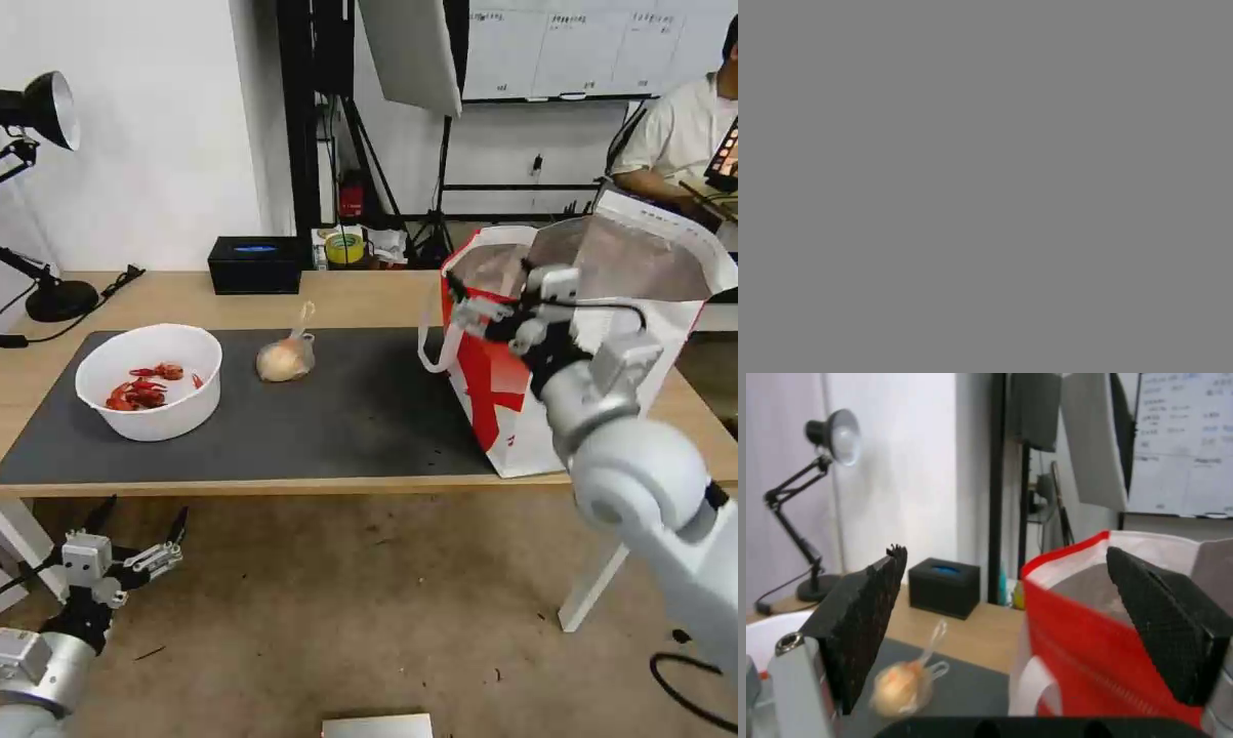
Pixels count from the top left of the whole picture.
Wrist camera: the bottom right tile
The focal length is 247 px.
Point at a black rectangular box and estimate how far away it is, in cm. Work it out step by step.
Location: (946, 586)
Edge pixels: (908, 581), (979, 594)
Apparent size = sqrt((979 - 908)^2 + (594 - 581)^2) = 72 px
Actual size: about 22.8 cm
Depth = focal length * actual size / apparent size = 247 * 22.8 / 72 = 78.2 cm
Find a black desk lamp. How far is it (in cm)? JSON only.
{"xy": [832, 433], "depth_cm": 69.5}
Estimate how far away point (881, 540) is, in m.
0.956
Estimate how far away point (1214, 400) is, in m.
2.051
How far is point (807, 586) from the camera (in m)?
0.849
